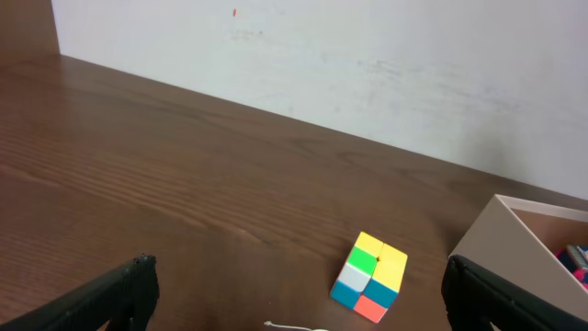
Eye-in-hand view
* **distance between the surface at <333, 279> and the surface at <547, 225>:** 24.7 cm
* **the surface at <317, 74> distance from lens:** 57.3 cm
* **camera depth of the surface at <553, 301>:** 22.4 cm
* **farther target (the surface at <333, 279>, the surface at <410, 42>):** the surface at <410, 42>
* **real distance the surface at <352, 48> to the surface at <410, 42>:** 10.0 cm
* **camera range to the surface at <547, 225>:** 32.8 cm
